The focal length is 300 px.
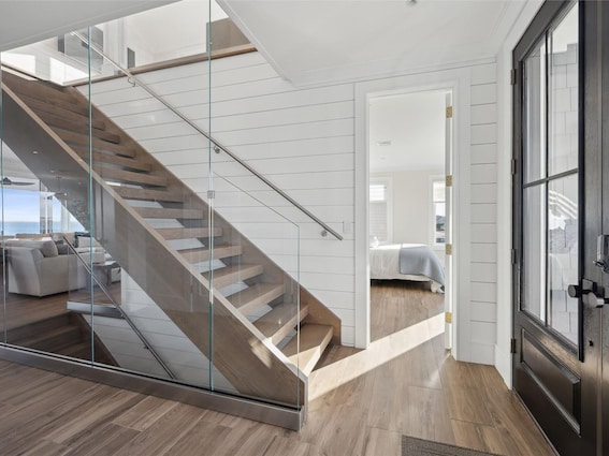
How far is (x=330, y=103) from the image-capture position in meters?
2.72

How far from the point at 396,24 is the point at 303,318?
2476mm

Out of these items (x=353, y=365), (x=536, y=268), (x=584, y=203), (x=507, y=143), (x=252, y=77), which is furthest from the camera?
(x=252, y=77)

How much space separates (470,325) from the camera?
2384 mm

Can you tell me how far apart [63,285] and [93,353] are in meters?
0.69

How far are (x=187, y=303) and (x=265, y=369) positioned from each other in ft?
2.21

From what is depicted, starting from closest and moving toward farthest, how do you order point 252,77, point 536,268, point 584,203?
1. point 584,203
2. point 536,268
3. point 252,77

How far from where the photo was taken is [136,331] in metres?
2.23

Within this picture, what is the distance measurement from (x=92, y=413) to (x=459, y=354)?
2586mm

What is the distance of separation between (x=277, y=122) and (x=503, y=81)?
186cm

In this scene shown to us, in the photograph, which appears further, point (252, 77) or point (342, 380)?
point (252, 77)

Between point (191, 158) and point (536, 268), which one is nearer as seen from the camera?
point (536, 268)

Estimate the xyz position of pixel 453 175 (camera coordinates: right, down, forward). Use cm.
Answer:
(124, -43, 242)

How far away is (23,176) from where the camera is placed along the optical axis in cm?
269

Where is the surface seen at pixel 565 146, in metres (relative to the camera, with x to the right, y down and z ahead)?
(1.21, -0.38, 1.33)

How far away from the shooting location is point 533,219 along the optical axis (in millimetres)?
1698

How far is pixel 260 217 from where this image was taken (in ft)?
6.46

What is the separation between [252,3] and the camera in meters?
1.87

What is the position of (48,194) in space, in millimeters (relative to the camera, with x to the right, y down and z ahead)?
(-2074, -271, 2546)

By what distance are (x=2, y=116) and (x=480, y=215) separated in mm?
4127

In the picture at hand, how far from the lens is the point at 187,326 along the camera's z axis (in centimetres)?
200

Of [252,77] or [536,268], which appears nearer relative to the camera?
[536,268]

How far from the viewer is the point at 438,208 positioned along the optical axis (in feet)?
24.7
